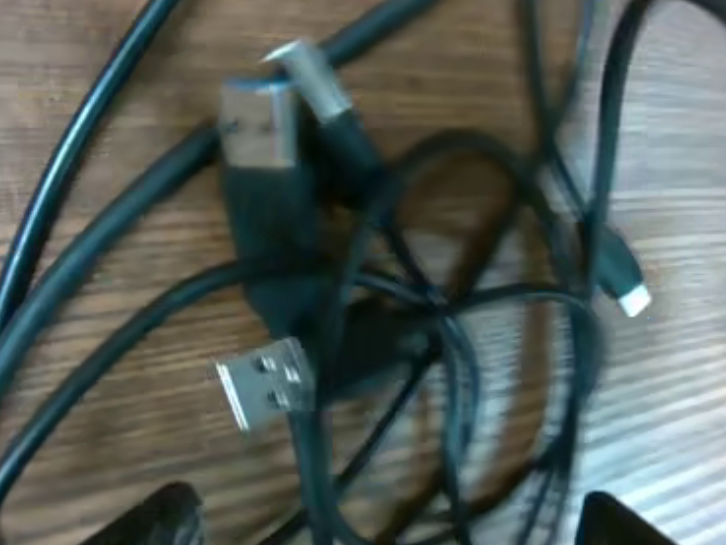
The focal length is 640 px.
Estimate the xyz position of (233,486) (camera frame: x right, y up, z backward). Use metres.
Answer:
(-0.024, -0.040, -0.120)

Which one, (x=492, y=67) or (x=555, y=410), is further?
(x=555, y=410)

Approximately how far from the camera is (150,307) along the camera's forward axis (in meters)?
0.107

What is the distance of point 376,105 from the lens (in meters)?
0.120

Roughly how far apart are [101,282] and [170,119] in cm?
2.8

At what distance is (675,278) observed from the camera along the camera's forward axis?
0.554 feet

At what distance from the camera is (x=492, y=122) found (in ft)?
0.435

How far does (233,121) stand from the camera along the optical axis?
9.7 cm

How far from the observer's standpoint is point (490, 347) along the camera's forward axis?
0.143 m

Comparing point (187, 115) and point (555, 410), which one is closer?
point (187, 115)

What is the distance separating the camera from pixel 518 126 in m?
0.136

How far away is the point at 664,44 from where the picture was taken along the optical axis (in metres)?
0.152

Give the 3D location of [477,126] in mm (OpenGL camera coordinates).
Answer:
(23, 30, -131)

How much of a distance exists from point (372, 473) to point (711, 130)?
4.91 inches

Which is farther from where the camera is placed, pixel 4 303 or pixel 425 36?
pixel 425 36

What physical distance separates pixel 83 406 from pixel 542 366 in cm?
10.0
